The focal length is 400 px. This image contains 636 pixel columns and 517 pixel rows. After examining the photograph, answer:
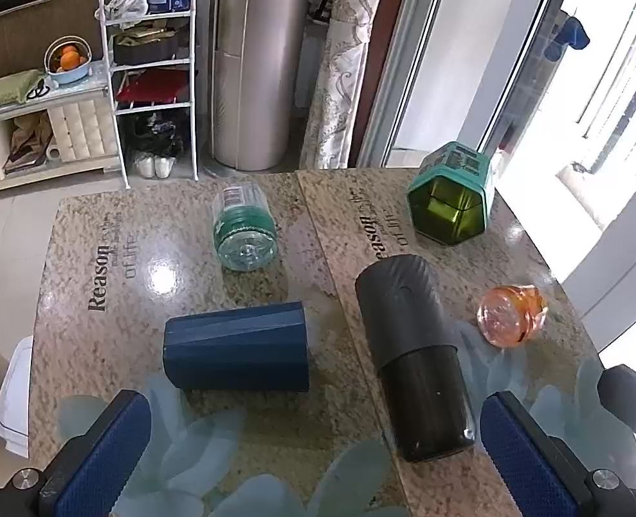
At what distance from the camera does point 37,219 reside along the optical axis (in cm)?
133.2

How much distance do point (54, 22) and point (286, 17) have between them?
3.269ft

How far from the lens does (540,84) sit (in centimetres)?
135.7

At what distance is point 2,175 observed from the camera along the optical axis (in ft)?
4.379

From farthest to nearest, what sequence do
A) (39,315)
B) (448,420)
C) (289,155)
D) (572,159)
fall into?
1. (572,159)
2. (289,155)
3. (39,315)
4. (448,420)

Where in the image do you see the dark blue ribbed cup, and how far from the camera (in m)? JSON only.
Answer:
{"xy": [237, 347], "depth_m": 0.294}

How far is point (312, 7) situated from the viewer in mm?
1384

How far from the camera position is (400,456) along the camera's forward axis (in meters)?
0.314

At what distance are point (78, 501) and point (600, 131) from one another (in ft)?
9.222

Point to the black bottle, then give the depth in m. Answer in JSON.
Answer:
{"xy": [414, 362], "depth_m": 0.303}

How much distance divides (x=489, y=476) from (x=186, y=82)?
1.514 metres

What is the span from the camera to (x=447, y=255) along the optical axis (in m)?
0.480

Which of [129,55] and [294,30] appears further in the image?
[294,30]

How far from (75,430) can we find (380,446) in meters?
0.274

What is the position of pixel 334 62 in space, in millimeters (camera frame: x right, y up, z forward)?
(55, 695, 1281)

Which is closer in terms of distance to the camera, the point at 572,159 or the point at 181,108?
the point at 181,108

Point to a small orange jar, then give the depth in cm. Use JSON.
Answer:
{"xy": [514, 314], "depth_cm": 36.1}

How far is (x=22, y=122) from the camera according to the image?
1.337m

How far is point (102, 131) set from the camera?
1.376m

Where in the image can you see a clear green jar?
(245, 230)

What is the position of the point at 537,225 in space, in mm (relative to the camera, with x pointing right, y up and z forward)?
(1173, 193, 1878)

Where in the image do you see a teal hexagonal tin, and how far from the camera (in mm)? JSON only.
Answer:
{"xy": [451, 195], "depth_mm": 437}
